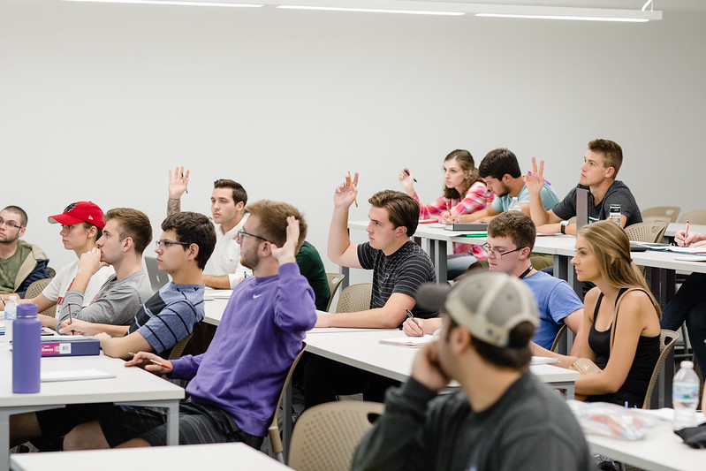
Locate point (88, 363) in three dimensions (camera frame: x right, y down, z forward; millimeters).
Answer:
(-859, 416, 5261)

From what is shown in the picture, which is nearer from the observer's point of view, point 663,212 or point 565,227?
point 565,227

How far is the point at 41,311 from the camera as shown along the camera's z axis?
26.5ft

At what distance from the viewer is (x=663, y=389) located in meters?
6.77

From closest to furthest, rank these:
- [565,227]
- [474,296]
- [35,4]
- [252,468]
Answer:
[474,296], [252,468], [565,227], [35,4]

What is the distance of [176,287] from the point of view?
19.3 ft

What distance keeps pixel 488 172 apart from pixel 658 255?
3.18 metres

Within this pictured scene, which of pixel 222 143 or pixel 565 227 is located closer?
pixel 565 227

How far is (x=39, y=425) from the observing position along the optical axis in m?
5.76

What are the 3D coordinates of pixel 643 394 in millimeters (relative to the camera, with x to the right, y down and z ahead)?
(955, 523, 5318)

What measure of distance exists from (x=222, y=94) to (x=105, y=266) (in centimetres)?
665

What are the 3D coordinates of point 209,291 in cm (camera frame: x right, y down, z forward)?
(-78, 30, 886)

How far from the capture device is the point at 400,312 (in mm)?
6458

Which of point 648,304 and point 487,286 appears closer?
point 487,286

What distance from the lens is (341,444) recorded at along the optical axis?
3.85m

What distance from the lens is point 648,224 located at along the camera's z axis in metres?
9.64

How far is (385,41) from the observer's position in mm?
14728

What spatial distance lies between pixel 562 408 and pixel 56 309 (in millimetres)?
6077

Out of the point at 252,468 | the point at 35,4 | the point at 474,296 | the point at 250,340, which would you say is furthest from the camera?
the point at 35,4

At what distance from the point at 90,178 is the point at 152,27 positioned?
1.37 m

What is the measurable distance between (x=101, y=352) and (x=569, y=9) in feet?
25.5

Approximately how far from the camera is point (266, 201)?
5530 millimetres

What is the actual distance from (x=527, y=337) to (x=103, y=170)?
11271mm
